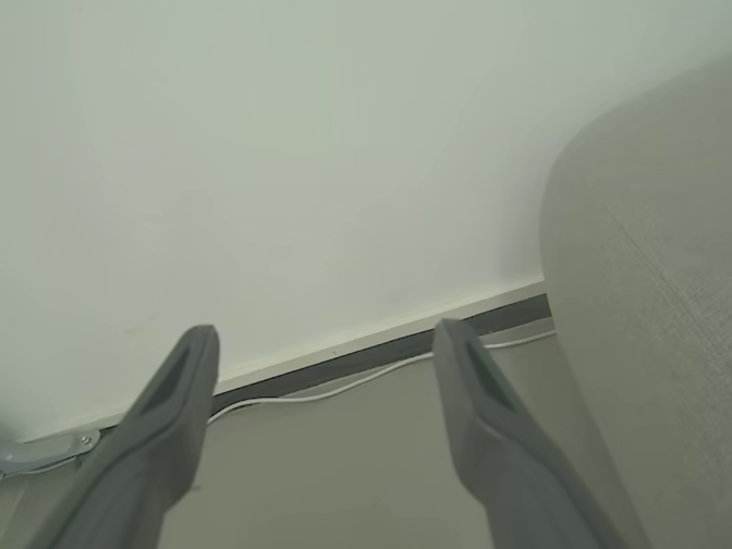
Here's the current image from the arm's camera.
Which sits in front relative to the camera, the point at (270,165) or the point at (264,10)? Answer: the point at (264,10)
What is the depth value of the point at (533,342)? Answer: approx. 76.2 cm
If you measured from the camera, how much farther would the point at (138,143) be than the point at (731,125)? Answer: approx. 25.7 cm
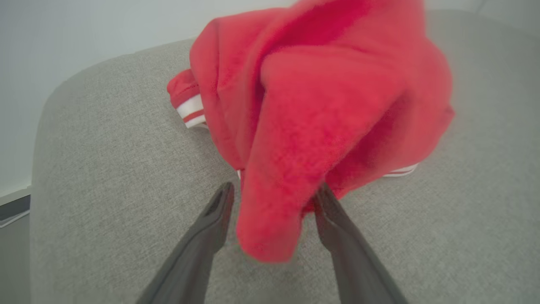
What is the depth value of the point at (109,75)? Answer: approx. 20.8 cm
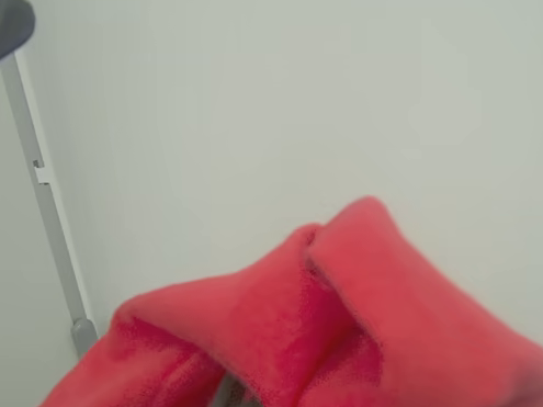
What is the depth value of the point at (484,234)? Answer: approx. 54.2 cm
